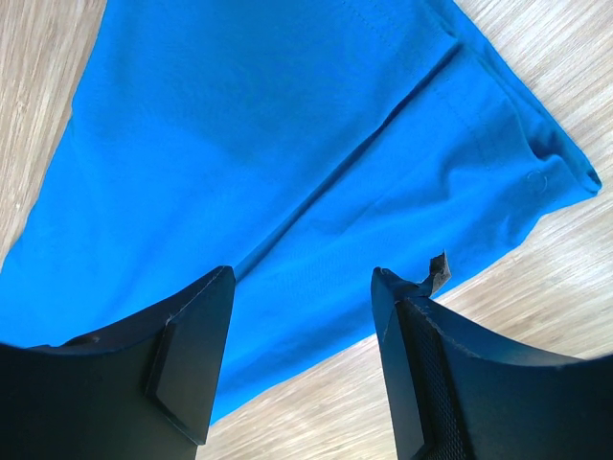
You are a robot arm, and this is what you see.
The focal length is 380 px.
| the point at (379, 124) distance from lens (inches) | 6.9 |
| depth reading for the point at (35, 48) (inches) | 7.0 |
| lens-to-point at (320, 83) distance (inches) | 6.6 |
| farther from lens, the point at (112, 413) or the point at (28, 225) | point at (28, 225) |
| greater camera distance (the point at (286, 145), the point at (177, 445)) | point at (286, 145) |
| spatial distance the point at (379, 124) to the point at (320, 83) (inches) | 1.3 |
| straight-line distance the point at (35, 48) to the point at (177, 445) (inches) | 7.6 |
